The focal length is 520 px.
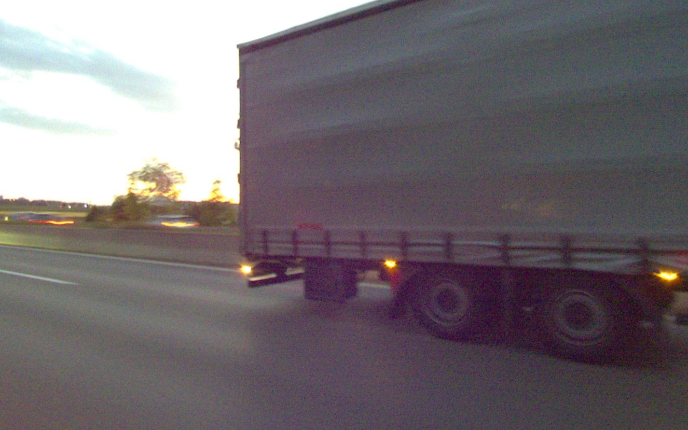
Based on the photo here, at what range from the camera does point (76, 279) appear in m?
10.5

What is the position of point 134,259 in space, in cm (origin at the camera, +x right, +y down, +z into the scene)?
(-638, 131, 1510)

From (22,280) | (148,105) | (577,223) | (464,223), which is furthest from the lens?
(22,280)

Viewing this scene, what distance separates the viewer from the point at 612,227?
5.07 metres

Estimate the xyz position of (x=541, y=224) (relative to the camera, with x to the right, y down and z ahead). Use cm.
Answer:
(191, 9, 540)

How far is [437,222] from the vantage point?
19.6 ft

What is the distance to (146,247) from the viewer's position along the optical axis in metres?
15.3

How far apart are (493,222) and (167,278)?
7.65m

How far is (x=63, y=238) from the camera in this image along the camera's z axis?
18.4m

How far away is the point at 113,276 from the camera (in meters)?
11.1

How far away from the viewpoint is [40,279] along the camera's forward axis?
10.4m

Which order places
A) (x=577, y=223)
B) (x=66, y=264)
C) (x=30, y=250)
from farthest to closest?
(x=30, y=250) > (x=66, y=264) > (x=577, y=223)

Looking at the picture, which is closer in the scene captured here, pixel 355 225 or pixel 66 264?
pixel 355 225

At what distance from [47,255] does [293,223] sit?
505 inches

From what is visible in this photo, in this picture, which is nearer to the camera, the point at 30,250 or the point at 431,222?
the point at 431,222

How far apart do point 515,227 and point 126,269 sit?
1005 cm

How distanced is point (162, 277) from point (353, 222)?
618 centimetres

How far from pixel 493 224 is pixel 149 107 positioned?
6.23 metres

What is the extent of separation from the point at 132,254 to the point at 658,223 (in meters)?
14.1

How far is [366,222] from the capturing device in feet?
21.3

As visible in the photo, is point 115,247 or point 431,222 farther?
point 115,247

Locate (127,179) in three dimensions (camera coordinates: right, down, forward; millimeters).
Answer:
(-24393, -3842, 55635)

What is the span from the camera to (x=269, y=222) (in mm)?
7370
